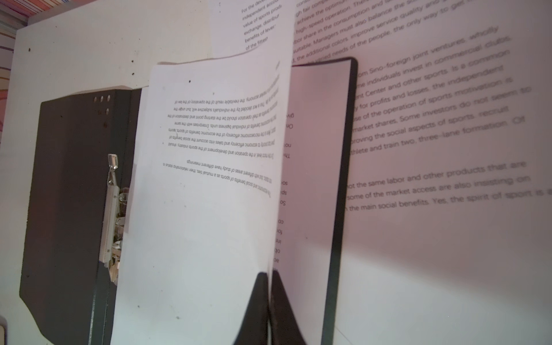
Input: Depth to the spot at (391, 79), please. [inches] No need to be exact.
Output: 5 inches.
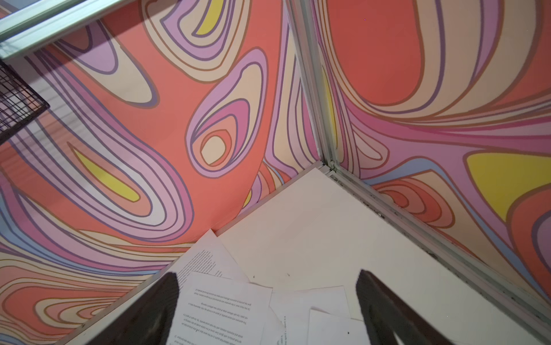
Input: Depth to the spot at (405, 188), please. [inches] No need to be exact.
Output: 14 inches.
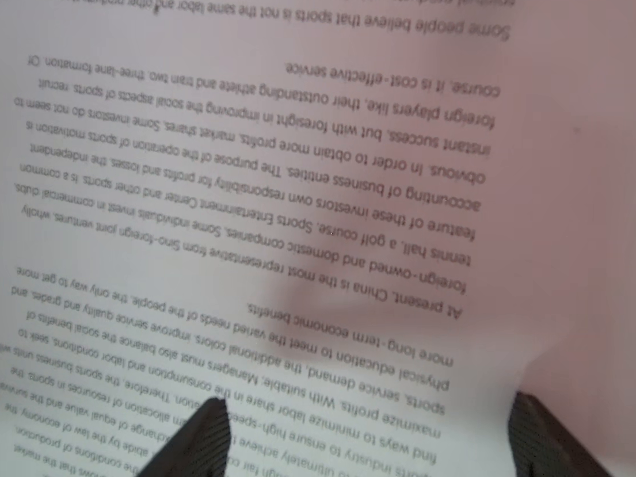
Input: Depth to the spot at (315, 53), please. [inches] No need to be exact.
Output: 4 inches.
